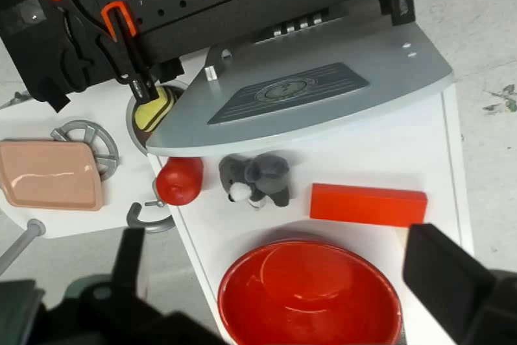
[request] gripper aperture needed for the block, in centimeters? Leave out the unit.
[reply] 3.1
[request] how far is it the bowl seen at [310, 297] to the block seen at [368, 204]
I need it in centimeters. Leave out the unit.
[reply] 12.8
[request] Guess how far the block is from the lens. I need it in centimeters. Leave out the unit.
[reply] 39.9
[request] Estimate the distance that separates the panel seen at [297, 92] and the grey toy seen at [266, 173]. I need it in centimeters. Leave out the unit.
[reply] 8.0
[request] What depth does the camera see the bowl at, in centimeters? Leave out the unit.
[reply] 48.0
[request] Tell me the distance between the camera and the grey toy. I need it in centimeters. Leave out the unit.
[reply] 38.6
